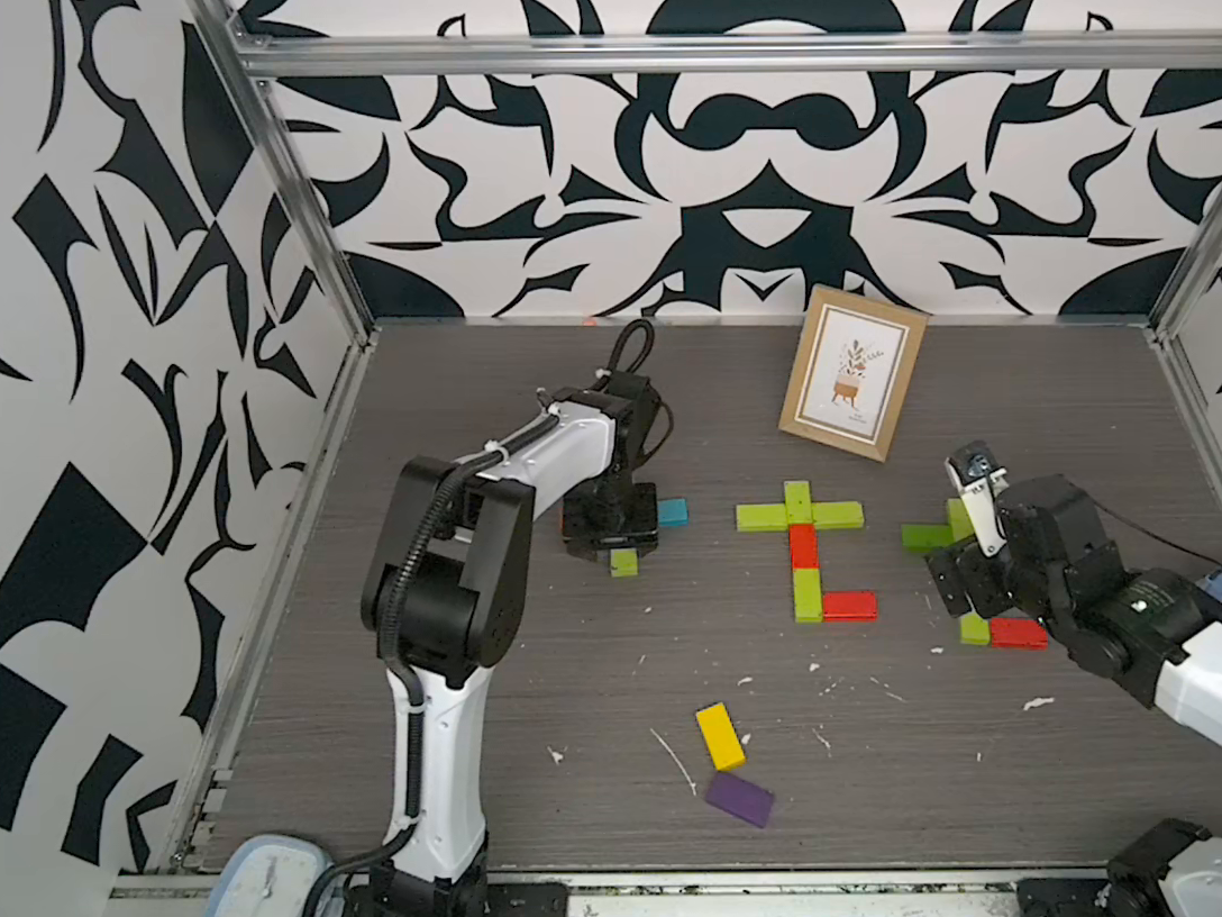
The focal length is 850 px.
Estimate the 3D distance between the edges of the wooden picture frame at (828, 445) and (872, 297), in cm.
19.5
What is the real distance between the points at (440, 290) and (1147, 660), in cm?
102.1
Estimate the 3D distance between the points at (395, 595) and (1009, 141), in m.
0.885
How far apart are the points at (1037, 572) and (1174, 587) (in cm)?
9.1
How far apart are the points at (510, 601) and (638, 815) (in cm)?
36.2
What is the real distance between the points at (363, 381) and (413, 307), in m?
0.132
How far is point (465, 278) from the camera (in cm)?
121.6
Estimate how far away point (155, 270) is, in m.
0.839
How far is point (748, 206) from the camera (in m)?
1.117
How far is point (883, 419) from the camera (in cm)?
105.6
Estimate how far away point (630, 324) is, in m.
0.917
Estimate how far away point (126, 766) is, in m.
0.801
